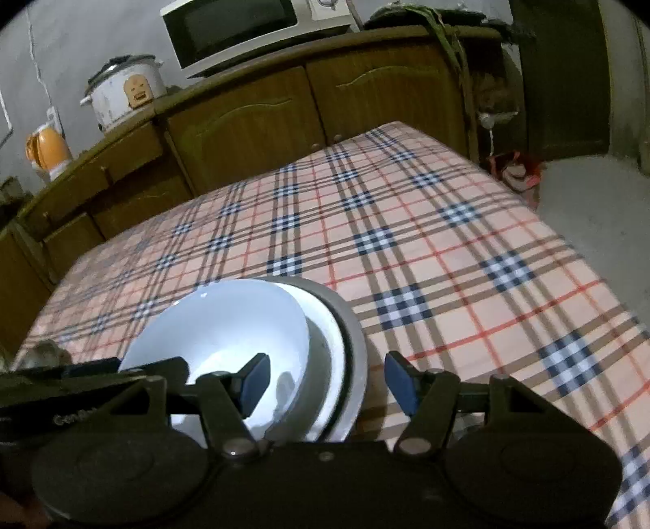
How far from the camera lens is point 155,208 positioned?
2.510 feet

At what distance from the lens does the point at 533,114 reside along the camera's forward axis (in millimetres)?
1073

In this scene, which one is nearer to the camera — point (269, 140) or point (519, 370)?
point (519, 370)

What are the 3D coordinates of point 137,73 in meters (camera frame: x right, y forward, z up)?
(-0.601, 0.644, 0.674)

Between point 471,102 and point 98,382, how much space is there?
0.90 metres

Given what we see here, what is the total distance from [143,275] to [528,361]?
19.63 inches

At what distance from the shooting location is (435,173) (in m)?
0.39

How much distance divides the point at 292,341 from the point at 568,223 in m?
1.23

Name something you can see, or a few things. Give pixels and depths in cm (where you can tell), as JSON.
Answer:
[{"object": "rice cooker", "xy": [126, 92], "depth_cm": 64.8}, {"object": "microwave", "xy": [243, 28]}, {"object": "white plate", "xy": [332, 346], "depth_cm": 14.3}, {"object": "grey plate", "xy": [353, 326]}, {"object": "grey floor", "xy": [589, 195]}, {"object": "orange kettle", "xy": [49, 149]}]

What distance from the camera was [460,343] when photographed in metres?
0.20

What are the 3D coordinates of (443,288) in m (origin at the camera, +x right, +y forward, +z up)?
(0.098, 0.241, -0.002)

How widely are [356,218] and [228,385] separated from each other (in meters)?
0.30

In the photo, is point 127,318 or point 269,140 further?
point 269,140

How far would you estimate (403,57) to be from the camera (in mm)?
553

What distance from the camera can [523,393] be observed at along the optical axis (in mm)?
69

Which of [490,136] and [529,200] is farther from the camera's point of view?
[529,200]

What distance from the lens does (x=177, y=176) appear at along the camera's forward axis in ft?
2.34

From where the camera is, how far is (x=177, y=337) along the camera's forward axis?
0.594 ft
